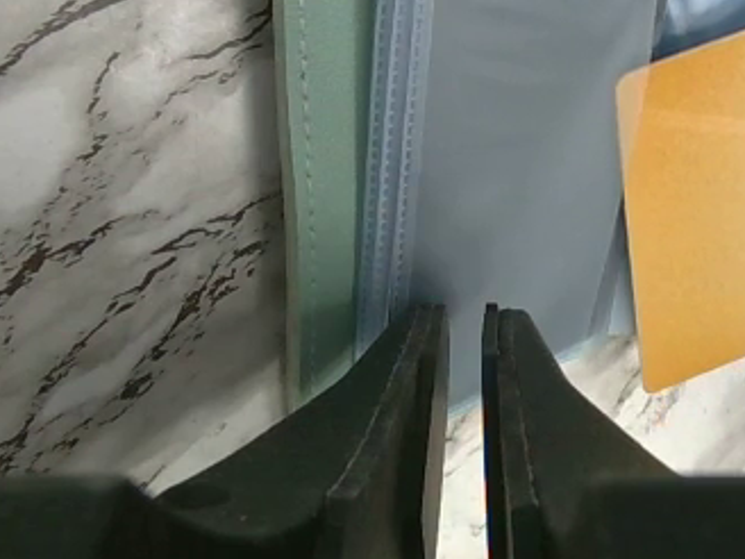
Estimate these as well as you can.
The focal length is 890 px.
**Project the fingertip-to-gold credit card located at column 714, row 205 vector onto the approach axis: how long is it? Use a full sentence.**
In the gripper's forward direction, the gap from the tips to the gold credit card located at column 714, row 205 measures 39 millimeters.

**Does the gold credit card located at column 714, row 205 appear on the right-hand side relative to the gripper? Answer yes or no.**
Yes

